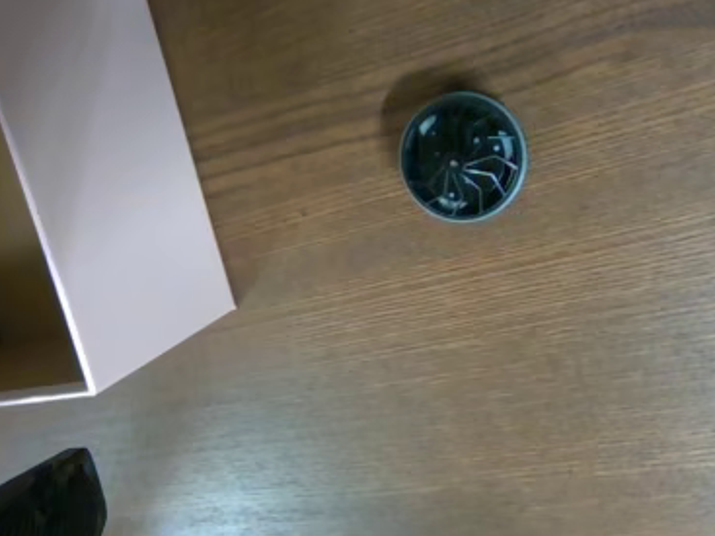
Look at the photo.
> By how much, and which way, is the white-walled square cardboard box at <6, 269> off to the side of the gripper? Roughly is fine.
Probably 0.23 m left.
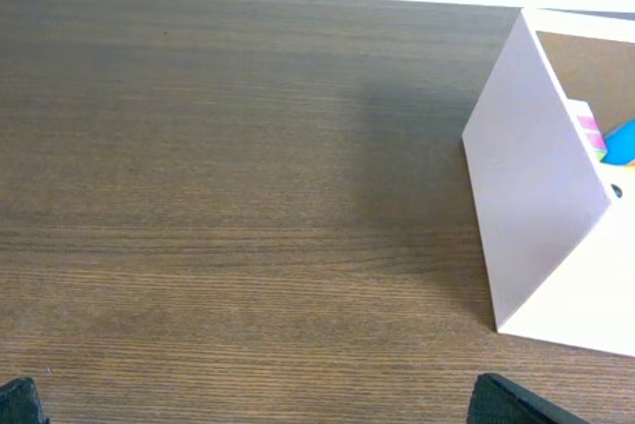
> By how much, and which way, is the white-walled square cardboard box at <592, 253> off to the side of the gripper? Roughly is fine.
Probably 0.15 m right.
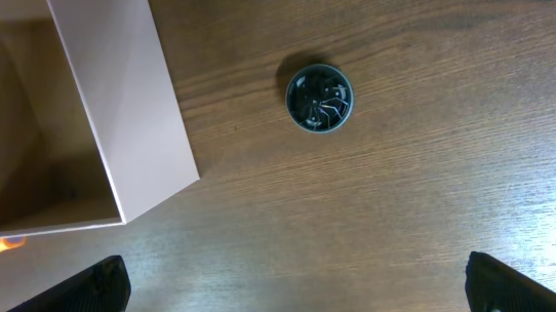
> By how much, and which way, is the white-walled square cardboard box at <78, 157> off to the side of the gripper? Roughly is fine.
Probably 0.23 m left.
